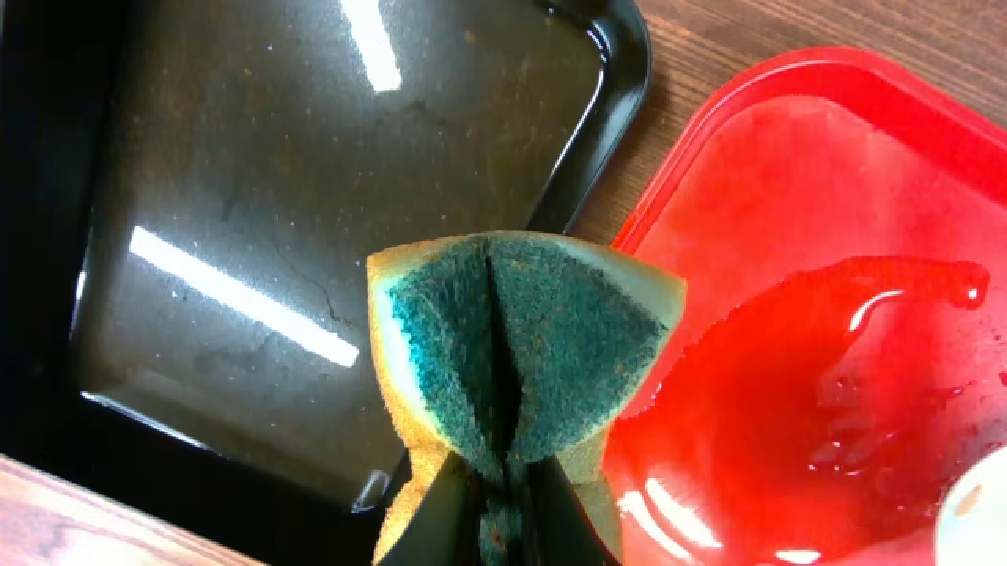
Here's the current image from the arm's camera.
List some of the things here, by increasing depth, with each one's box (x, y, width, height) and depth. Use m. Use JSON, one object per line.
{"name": "red tray", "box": [604, 47, 403, 519], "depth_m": 0.199}
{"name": "black tray", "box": [0, 0, 650, 563], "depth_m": 0.214}

